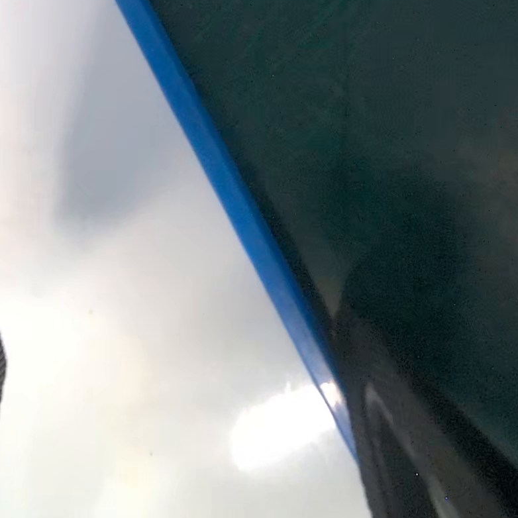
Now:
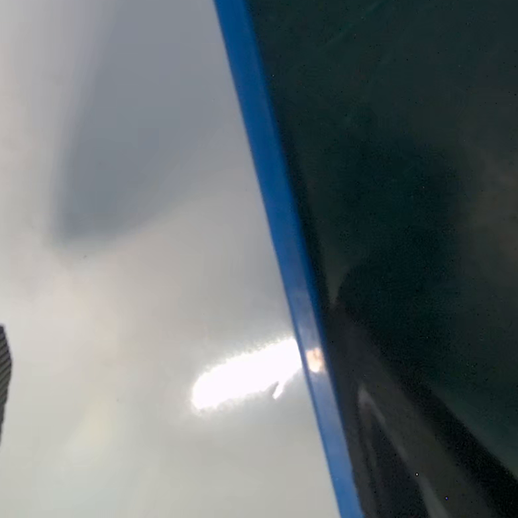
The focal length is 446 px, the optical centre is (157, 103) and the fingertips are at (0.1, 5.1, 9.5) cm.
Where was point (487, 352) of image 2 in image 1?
[490, 334]
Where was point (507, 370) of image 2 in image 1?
[511, 351]
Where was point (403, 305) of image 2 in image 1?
[406, 295]
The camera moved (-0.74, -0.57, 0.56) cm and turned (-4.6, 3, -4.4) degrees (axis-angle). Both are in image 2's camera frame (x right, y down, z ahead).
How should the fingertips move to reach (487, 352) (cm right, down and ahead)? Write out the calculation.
In image 1: (490, 334)
Lens distortion: small
With the camera's turn undone = (490, 334) rotated by (4.6, -3, 4.4) degrees = (428, 305)
Parallax in x = 428 - 487 = -59 px
Pixels from centre = 428 - 157 = 271 px
Depth = (focal length · move right - pixels from centre · move ahead) / parallax = (446 · (-0.74) - 271 · 0.56) / (-59) = (-330.04 - 151.76) / (-59) = -481.8 / (-59) = 8.2 cm
Right of the camera ≈ 6.1 cm
Down from the camera ≈ 4.3 cm
From the fingertips = (right, down, depth) - fingertips = (6.1, 4.3, 8.2) - (0.1, 5.1, 9.5) = (6.0, -0.8, -1.3) cm
Between the fingers? no
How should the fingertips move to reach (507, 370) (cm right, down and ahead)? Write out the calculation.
In image 1: (511, 351)
Lens distortion: small
With the camera's turn undone = (511, 351) rotated by (4.6, -3, 4.4) degrees = (444, 321)
Parallax in x = 444 - 507 = -63 px
Pixels from centre = 444 - 157 = 287 px
Depth = (focal length · move right - pixels from centre · move ahead) / parallax = (446 · (-0.74) - 287 · 0.56) / (-63) = (-330.04 - 160.72) / (-63) = -490.76 / (-63) = 7.8 cm
Right of the camera ≈ 6.1 cm
Down from the camera ≈ 4.4 cm
From the fingertips = (right, down, depth) - fingertips = (6.1, 4.4, 7.8) - (0.1, 5.1, 9.5) = (6.0, -0.7, -1.7) cm
Between the fingers? no
